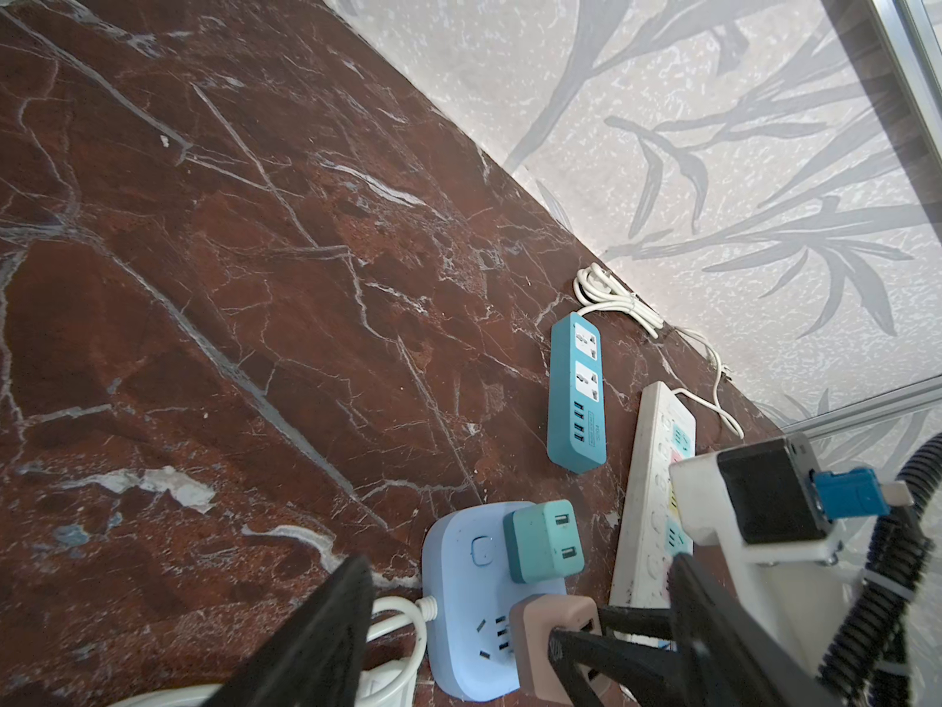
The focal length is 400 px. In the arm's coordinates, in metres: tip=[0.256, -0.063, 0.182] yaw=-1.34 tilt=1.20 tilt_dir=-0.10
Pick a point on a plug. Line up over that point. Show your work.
Plug: at (540, 528)
Spot straight below the gripper: (296, 620)
Error right in the image ≈ 0.110 m
Error up in the image ≈ 0.044 m
Image right, in the arm's axes = (cos(yaw), sin(yaw)) = (cos(-1.34), sin(-1.34)) = (0.229, -0.973)
Image up, in the arm's axes = (-sin(yaw), cos(yaw)) = (0.973, 0.229)
Move = error right × image right + error up × image up = 0.110 × (0.229, -0.973) + 0.044 × (0.973, 0.229) = (0.068, -0.097) m
Target = tip + move = (0.256, -0.063) + (0.068, -0.097) = (0.324, -0.160) m
Distance to move = √(0.068² + (-0.097)²) = 0.118 m
Lined up already (within 0.02 m)? 0.118 ≥ 0.02, so no
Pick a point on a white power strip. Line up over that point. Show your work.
White power strip: at (650, 541)
Spot straight below the gripper: (296, 620)
Error right in the image ≈ 0.282 m
Error up in the image ≈ 0.063 m
Image right, in the arm's axes = (cos(yaw), sin(yaw)) = (cos(-1.34), sin(-1.34)) = (0.229, -0.973)
Image up, in the arm's axes = (-sin(yaw), cos(yaw)) = (0.973, 0.229)
Move = error right × image right + error up × image up = 0.282 × (0.229, -0.973) + 0.063 × (0.973, 0.229) = (0.126, -0.260) m
Target = tip + move = (0.256, -0.063) + (0.126, -0.260) = (0.382, -0.323) m
Distance to move = √(0.126² + (-0.260)²) = 0.289 m
Lined up already (within 0.02 m)? 0.289 ≥ 0.02, so no
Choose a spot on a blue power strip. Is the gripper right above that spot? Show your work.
Blue power strip: at (576, 413)
Spot straight below the gripper: (296, 620)
Error right in the image ≈ 0.196 m
Error up in the image ≈ 0.159 m
Image right, in the arm's axes = (cos(yaw), sin(yaw)) = (cos(-1.34), sin(-1.34)) = (0.229, -0.973)
Image up, in the arm's axes = (-sin(yaw), cos(yaw)) = (0.973, 0.229)
Move = error right × image right + error up × image up = 0.196 × (0.229, -0.973) + 0.159 × (0.973, 0.229) = (0.200, -0.154) m
Target = tip + move = (0.256, -0.063) + (0.200, -0.154) = (0.456, -0.217) m
Distance to move = √(0.200² + (-0.154)²) = 0.252 m
Lined up (within 0.02 m)? 0.252 ≥ 0.02, so no
